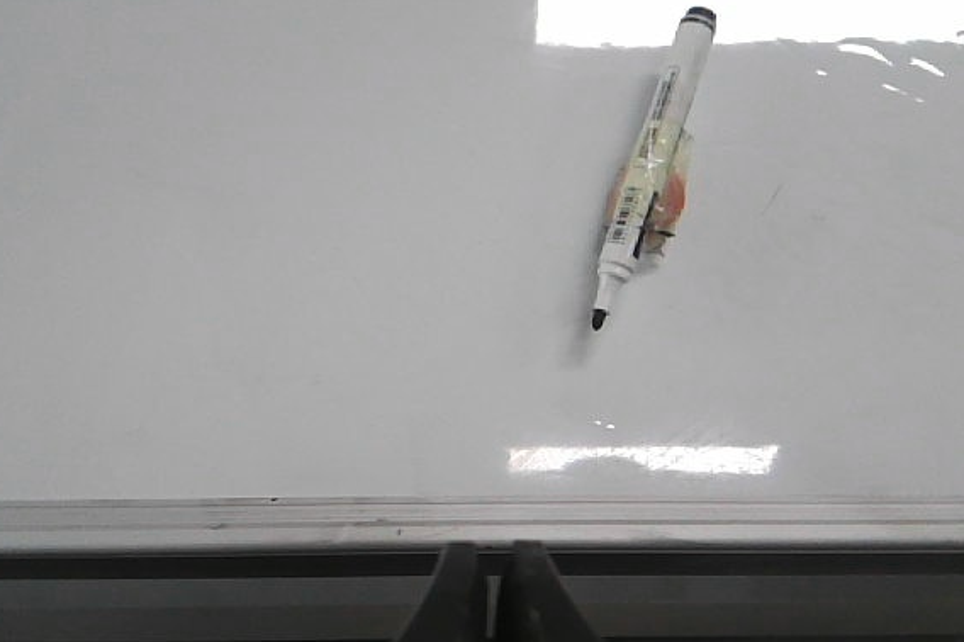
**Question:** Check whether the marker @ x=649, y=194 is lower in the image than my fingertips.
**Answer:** No.

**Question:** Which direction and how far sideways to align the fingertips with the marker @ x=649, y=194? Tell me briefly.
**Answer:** About 6.4 cm right.

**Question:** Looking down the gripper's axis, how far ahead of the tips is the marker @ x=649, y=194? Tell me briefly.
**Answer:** About 22.8 cm, forward only.

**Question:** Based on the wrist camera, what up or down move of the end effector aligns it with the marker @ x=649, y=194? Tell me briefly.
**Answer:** The marker @ x=649, y=194 is 2.0 cm up.

